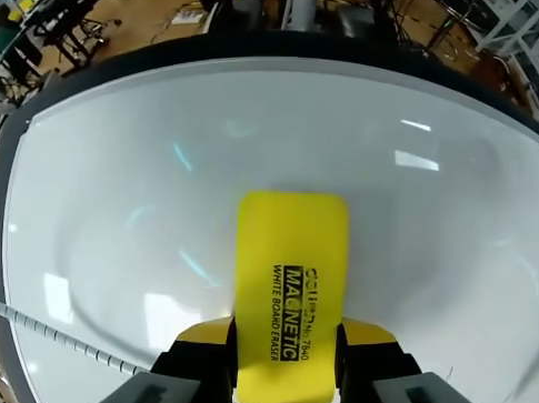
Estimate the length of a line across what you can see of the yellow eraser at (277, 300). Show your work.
True span ≈ 4.3 cm
Endpoints: (236, 299), (342, 302)
Apparent span = √((342 - 236)² + (302 - 299)²) = 106 px
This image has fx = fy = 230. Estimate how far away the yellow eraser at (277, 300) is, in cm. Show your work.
Distance = focal length · true span / apparent span = 230 · 4.3 / 106 = 9.3 cm
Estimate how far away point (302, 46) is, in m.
0.148
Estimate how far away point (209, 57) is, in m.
0.144
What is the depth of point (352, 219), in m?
0.131
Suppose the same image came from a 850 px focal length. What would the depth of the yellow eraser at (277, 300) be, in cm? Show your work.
Distance = focal length · true span / apparent span = 850 · 4.3 / 106 = 34.5 cm
